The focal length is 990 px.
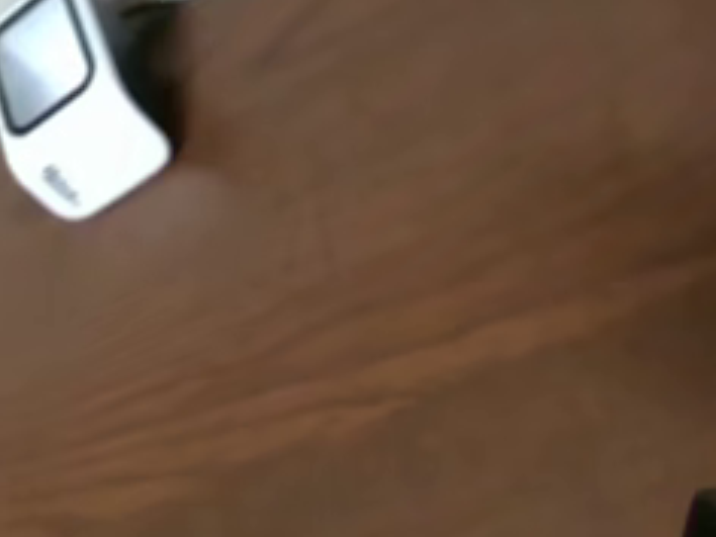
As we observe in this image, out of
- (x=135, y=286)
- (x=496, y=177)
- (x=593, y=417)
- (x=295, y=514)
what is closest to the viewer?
(x=593, y=417)

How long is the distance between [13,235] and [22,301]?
0.064 metres

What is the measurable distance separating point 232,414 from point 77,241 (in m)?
0.189

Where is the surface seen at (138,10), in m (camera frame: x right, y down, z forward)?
(-0.147, -0.174, 0.644)

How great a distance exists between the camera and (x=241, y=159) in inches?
21.24

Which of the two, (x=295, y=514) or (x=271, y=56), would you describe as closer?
(x=295, y=514)

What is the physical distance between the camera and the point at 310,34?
1.829 ft

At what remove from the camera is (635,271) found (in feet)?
1.286

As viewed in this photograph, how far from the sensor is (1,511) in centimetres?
50.6

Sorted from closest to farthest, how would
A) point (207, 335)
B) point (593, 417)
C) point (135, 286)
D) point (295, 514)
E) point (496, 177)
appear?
1. point (593, 417)
2. point (295, 514)
3. point (496, 177)
4. point (207, 335)
5. point (135, 286)

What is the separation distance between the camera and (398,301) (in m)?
0.439

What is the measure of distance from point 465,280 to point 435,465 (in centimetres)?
7.9

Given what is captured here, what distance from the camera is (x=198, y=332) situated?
1.619 ft

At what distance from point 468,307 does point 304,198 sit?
0.118 meters

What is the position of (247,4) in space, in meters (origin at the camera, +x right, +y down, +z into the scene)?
(-0.069, -0.164, 0.605)

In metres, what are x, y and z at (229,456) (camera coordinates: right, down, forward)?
(-0.059, 0.085, 0.446)

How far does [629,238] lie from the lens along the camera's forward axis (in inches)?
15.69

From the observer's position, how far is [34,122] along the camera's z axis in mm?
545

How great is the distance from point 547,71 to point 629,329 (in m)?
0.134

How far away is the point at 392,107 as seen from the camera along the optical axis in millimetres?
497

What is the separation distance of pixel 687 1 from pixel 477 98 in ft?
0.304

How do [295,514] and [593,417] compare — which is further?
[295,514]
